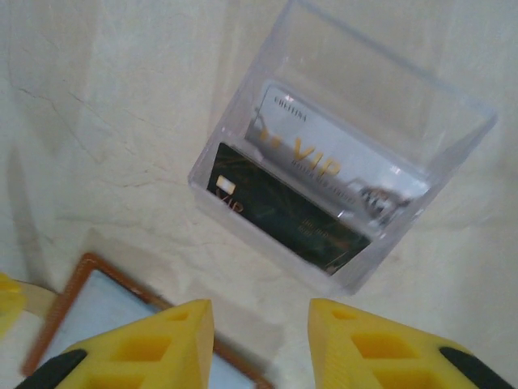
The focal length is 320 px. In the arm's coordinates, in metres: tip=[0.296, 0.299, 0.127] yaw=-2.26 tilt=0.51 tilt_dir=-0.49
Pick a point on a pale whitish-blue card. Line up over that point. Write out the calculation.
Pale whitish-blue card: pixel (324, 158)
Going straight down, the gripper lands at: (279, 257)
Gap right in the image ≈ 0.025 m
Gap up in the image ≈ 0.057 m
Image right, in the arm's axes = (cos(yaw), sin(yaw)) = (cos(-2.26), sin(-2.26)) = (-0.636, -0.772)
Image up, in the arm's axes = (-sin(yaw), cos(yaw)) = (0.772, -0.636)
Move = gap right · image right + gap up · image up = 0.025 · (-0.636, -0.772) + 0.057 · (0.772, -0.636) = (0.028, -0.056) m
Target = tip + move = (0.296, 0.299) + (0.028, -0.056) = (0.324, 0.243) m
Distance to move = √(0.028² + (-0.056)²) = 0.063 m
Lined up before the move (within 0.02 m)? 0.063 ≥ 0.02, so no
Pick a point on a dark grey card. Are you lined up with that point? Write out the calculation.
Dark grey card: pixel (283, 217)
Going straight down, the gripper lands at: (279, 257)
Gap right in the image ≈ 0.004 m
Gap up in the image ≈ 0.027 m
Image right, in the arm's axes = (cos(yaw), sin(yaw)) = (cos(-2.26), sin(-2.26)) = (-0.636, -0.772)
Image up, in the arm's axes = (-sin(yaw), cos(yaw)) = (0.772, -0.636)
Move = gap right · image right + gap up · image up = 0.004 · (-0.636, -0.772) + 0.027 · (0.772, -0.636) = (0.018, -0.020) m
Target = tip + move = (0.296, 0.299) + (0.018, -0.020) = (0.314, 0.279) m
Distance to move = √(0.018² + (-0.020)²) = 0.027 m
Lined up (within 0.02 m)? 0.027 ≥ 0.02, so no
